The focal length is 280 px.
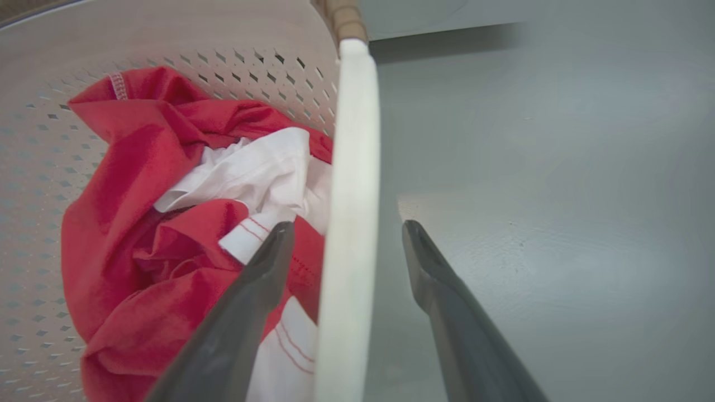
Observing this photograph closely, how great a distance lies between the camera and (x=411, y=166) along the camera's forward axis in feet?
0.743

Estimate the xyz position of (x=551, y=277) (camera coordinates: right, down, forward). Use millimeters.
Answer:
(133, 38, 187)

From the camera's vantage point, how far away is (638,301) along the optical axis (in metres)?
0.170

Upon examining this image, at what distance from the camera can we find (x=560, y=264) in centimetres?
18.7

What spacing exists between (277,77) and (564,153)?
21.1cm

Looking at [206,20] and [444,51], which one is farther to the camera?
[444,51]

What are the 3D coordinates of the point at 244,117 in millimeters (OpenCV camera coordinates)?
(-74, -69, 178)

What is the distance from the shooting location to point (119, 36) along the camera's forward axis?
0.156 m

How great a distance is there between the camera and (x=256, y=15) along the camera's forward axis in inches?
5.45

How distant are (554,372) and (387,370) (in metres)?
0.105

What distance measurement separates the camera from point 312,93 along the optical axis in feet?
0.551

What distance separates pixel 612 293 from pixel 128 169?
29.8 centimetres

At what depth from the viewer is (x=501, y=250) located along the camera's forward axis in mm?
198

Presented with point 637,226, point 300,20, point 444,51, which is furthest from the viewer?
point 444,51

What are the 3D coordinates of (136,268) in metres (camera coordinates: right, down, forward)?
(-0.119, 0.025, 0.144)

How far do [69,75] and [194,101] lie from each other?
0.097 m

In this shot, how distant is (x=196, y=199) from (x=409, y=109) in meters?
0.182

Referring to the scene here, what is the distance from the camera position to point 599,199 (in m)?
0.191

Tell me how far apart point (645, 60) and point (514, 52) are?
100 mm

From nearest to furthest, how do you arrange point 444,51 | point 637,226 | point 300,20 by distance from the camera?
point 300,20
point 637,226
point 444,51

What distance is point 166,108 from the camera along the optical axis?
0.497ft

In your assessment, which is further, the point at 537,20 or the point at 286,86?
the point at 537,20
